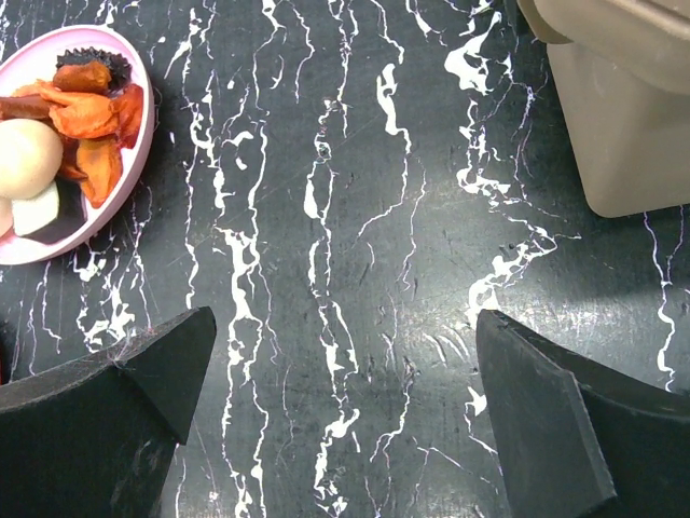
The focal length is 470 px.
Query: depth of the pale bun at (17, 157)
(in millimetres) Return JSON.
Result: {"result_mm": 325}
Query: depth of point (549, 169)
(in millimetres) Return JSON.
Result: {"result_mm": 258}
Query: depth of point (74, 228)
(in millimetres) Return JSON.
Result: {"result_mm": 356}
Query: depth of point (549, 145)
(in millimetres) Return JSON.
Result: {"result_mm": 261}
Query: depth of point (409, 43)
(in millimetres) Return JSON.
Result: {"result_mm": 309}
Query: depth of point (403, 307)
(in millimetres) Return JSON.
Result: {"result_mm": 267}
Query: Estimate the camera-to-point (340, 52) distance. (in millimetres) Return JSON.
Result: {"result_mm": 327}
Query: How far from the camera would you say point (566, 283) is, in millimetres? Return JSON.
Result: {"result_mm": 241}
